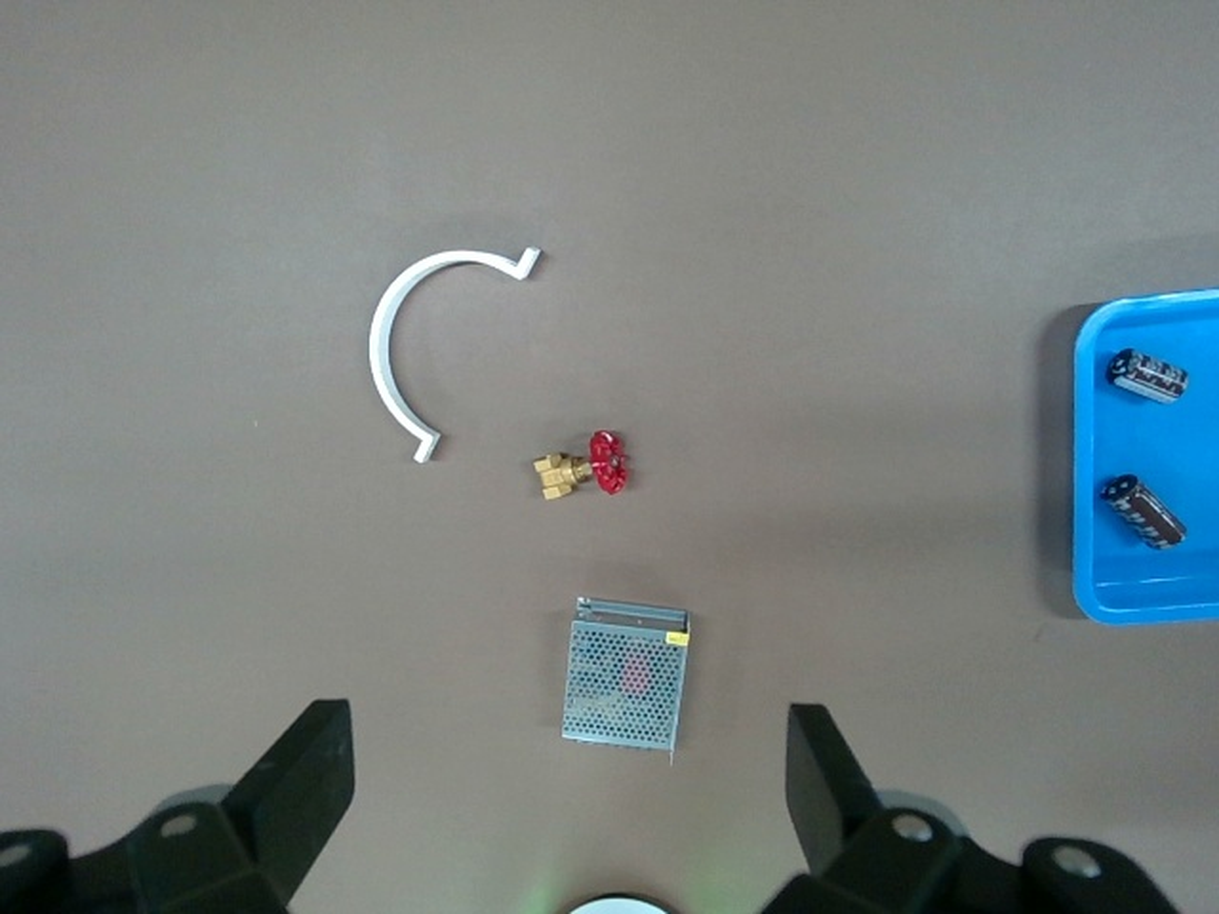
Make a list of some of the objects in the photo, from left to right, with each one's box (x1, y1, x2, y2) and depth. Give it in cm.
1. white curved plastic part: [370, 248, 541, 463], 60.2 cm
2. brass valve: [533, 453, 592, 501], 61.1 cm
3. blue plastic tray: [1074, 289, 1219, 625], 60.0 cm
4. black cylindrical capacitor: [1101, 474, 1187, 548], 58.5 cm
5. black cylindrical capacitor: [1107, 348, 1189, 404], 57.2 cm

